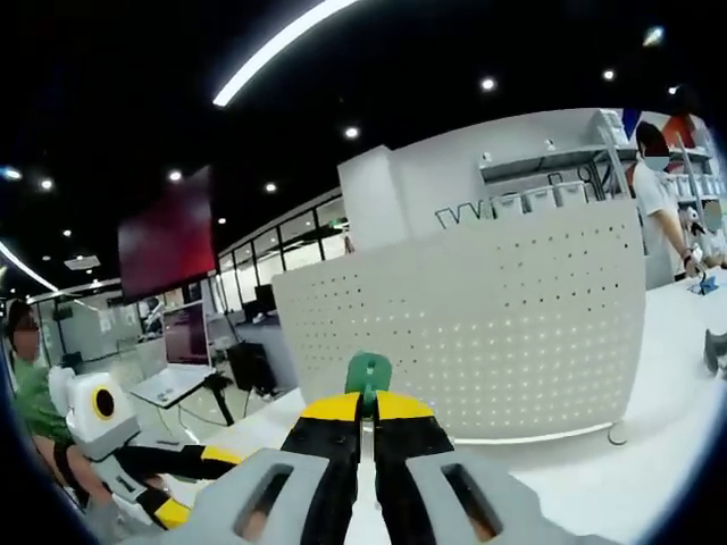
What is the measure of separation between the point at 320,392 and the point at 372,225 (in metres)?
2.48

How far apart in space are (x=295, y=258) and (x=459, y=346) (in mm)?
4456

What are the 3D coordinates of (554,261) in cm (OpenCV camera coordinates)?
(24.5, -2.5, 24.4)

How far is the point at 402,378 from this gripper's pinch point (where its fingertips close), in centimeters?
28.9

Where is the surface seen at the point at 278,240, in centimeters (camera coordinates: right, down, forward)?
(-181.5, -83.9, 463.2)

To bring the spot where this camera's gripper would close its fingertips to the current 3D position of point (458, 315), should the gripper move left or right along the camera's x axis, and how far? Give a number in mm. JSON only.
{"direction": "right", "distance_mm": 119}

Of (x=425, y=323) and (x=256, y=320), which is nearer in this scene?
(x=425, y=323)

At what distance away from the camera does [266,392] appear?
2.33 metres

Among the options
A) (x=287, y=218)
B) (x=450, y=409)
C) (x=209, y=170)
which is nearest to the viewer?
(x=450, y=409)

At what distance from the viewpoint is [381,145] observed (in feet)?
8.65

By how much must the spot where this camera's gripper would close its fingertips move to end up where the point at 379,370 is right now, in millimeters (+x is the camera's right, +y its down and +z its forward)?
(-4, -4, 3)

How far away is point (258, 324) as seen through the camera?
8.498 ft

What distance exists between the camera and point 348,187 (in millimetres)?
2902

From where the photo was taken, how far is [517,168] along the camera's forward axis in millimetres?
1807

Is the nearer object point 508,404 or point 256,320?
point 508,404

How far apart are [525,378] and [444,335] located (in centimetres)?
14.8

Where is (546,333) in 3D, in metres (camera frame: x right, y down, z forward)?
(0.248, 0.072, 0.259)

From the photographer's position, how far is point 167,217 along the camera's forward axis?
0.57 meters

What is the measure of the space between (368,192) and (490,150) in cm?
156.5

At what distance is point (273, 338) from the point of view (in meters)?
2.36

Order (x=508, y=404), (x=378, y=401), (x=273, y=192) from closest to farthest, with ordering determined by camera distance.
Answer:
(x=378, y=401) < (x=508, y=404) < (x=273, y=192)

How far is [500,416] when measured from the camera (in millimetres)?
303

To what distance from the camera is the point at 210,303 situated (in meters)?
5.00

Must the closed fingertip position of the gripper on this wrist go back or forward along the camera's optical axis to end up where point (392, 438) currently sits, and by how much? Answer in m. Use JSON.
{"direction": "back", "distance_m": 0.061}

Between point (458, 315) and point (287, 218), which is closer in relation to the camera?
point (458, 315)

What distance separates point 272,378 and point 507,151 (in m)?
3.75

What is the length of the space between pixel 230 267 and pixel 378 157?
184.20 inches
